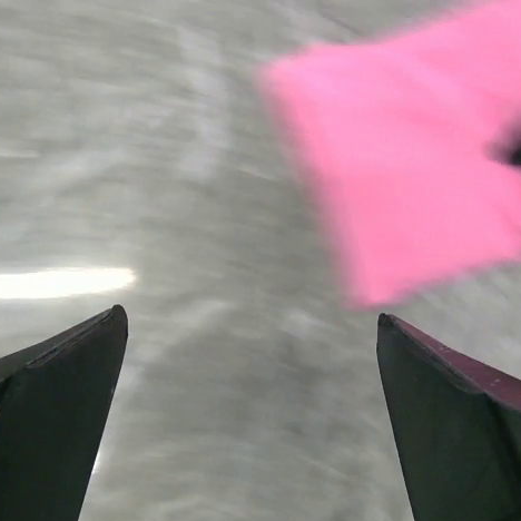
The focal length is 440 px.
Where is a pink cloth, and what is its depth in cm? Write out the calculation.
Position in the image: (401, 125)
Edge pixels: (423, 24), (495, 263)
Apparent size = sqrt((495 - 423)^2 + (263 - 24)^2) = 250 px
True size: about 23.4 cm
Depth = focal length * true size / apparent size = 440 * 23.4 / 250 = 41.2 cm
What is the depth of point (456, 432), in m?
0.09
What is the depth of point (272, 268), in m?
0.35
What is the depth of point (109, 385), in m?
0.14
